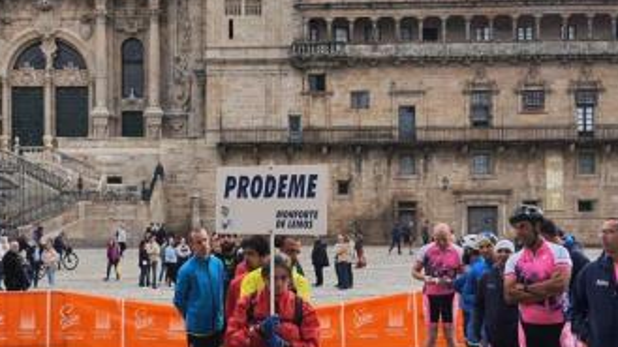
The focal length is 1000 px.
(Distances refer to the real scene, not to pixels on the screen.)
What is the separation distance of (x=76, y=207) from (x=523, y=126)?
22.8 meters

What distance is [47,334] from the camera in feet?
43.7

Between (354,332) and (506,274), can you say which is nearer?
(506,274)

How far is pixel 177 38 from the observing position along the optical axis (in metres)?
55.8

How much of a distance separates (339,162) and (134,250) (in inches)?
496

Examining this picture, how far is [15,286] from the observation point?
16.8 meters

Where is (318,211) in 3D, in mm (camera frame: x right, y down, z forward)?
(75, 309, 8206)

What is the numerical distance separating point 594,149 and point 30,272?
3333 cm

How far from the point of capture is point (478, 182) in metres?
50.1

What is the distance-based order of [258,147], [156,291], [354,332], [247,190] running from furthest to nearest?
[258,147]
[156,291]
[354,332]
[247,190]

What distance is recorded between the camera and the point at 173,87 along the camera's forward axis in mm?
55901

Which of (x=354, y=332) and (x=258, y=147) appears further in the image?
(x=258, y=147)

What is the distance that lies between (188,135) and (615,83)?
72.8 ft

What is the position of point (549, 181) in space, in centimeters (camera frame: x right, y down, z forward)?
(1183, 38, 5010)

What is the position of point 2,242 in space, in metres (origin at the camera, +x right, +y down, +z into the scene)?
(-8.04, 1.82, 25.69)

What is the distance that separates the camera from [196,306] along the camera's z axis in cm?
1020

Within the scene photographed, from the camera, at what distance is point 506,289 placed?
908cm

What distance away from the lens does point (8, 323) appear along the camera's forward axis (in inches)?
524

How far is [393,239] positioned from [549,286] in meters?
38.2

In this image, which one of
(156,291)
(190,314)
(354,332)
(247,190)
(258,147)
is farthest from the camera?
(258,147)

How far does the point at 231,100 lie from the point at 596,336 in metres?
43.5

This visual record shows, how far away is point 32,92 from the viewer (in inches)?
2233

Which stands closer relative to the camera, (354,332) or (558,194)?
(354,332)
